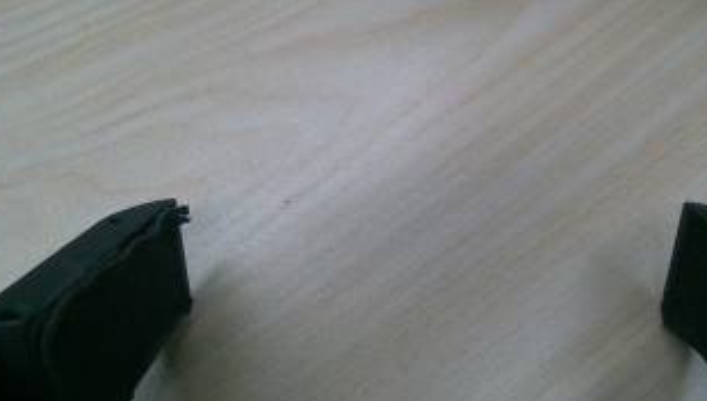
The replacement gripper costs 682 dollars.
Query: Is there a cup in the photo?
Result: No, there is no cup in the photo.
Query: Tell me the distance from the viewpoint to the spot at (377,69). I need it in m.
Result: Around 0.123 m.
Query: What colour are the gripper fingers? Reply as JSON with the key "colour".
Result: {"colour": "black"}
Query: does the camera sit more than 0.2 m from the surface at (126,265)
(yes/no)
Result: No.
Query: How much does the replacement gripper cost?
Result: 682 dollars
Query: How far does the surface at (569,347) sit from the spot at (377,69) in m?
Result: Around 0.077 m.
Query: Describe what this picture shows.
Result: Two dark gripper fingers are held apart over a bare, pale surface with a wood grain.
